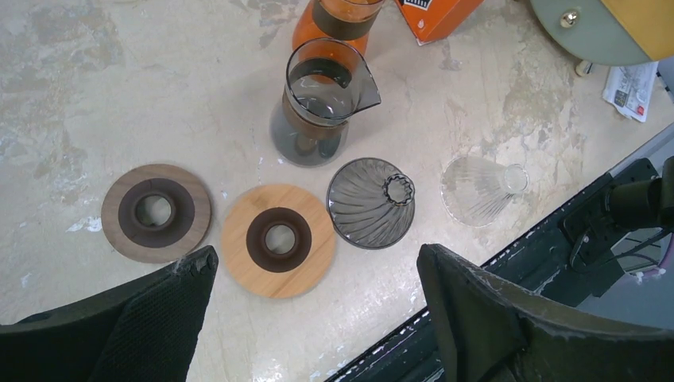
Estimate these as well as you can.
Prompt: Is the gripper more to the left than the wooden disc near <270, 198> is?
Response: No

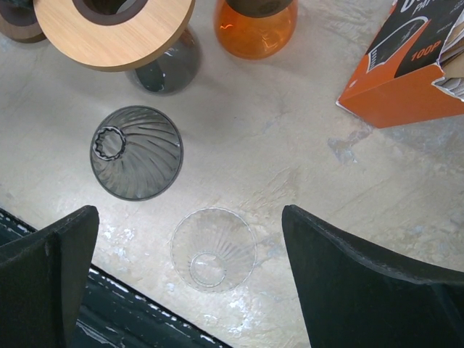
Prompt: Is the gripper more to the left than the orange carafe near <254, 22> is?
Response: Yes

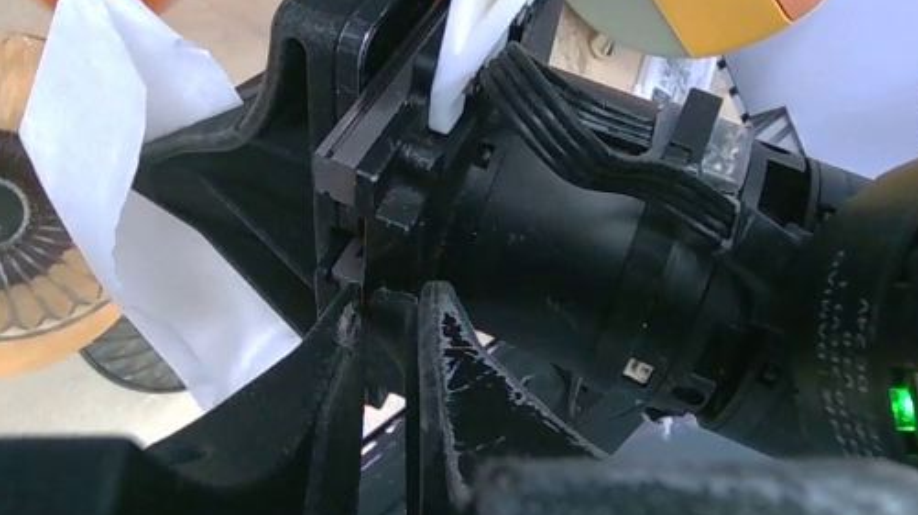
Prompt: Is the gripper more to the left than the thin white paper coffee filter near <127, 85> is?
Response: No

